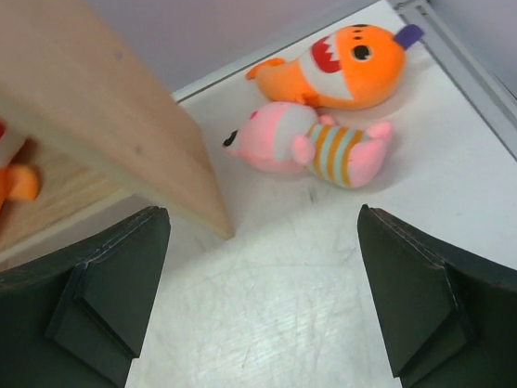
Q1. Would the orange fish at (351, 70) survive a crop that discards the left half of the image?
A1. yes

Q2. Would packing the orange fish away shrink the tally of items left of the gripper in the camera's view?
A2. no

